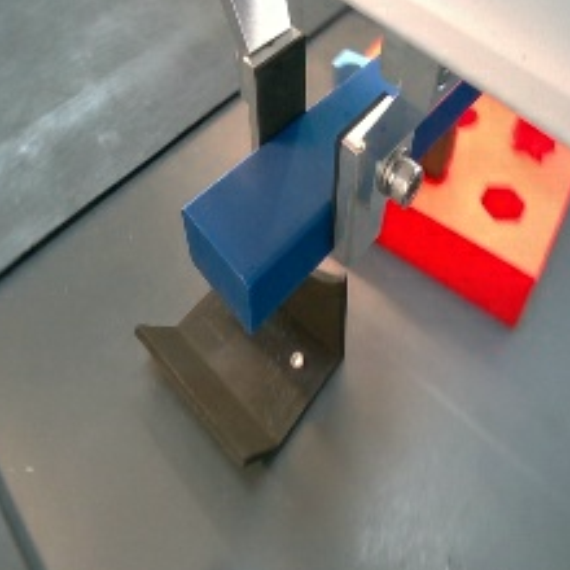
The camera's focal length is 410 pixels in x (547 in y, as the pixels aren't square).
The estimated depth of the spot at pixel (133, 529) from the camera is 27.2 centimeters.
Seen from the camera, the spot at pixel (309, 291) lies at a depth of 29.6 centimeters.
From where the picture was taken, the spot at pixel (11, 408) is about 32.6 centimeters away.
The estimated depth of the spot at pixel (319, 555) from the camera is 25.4 centimeters.
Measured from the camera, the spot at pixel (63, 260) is 40.1 centimeters away.
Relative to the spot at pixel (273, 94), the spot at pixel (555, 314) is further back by 19.1 centimeters.
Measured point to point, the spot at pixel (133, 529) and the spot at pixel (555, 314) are 34.3 centimeters apart.
